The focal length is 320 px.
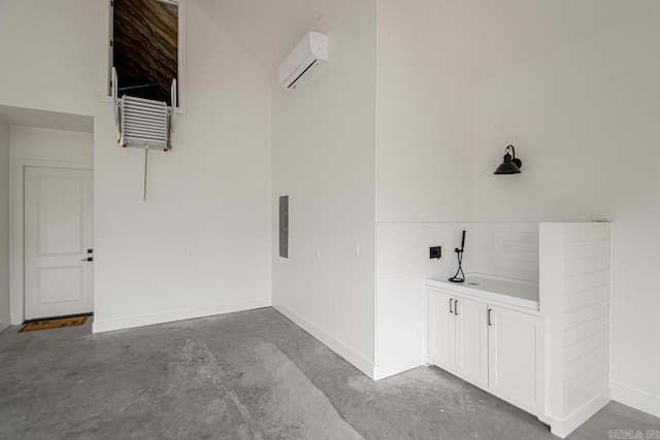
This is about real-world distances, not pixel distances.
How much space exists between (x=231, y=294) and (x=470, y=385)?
3.50 meters

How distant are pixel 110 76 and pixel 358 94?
3354 mm

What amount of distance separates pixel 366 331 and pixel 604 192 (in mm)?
2297

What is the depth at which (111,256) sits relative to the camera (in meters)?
4.16

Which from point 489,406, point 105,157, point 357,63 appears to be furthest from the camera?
point 105,157

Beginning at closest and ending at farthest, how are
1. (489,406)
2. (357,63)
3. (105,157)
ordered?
(489,406)
(357,63)
(105,157)

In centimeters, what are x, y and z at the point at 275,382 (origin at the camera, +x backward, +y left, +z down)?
(-284, 48, 145)

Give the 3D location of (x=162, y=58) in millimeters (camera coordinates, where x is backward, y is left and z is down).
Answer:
(-4367, 2297, -2219)

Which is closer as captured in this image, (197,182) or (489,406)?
(489,406)

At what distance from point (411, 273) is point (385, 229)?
0.56 meters

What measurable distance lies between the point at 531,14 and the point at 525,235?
6.29 ft

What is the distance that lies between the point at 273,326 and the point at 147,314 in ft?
5.70

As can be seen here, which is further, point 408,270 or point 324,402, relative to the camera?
point 408,270

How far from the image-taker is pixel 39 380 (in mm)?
2889

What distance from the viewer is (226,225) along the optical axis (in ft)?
16.0

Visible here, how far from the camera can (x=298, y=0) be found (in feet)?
11.4

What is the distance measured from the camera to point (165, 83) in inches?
172

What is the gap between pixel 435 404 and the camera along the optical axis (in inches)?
97.7

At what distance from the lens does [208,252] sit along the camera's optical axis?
475cm

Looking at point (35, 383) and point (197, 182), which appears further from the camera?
point (197, 182)

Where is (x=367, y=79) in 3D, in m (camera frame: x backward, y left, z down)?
(-2.93, -0.35, -1.29)

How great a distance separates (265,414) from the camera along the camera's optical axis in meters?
2.39

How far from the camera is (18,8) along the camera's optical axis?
12.2ft
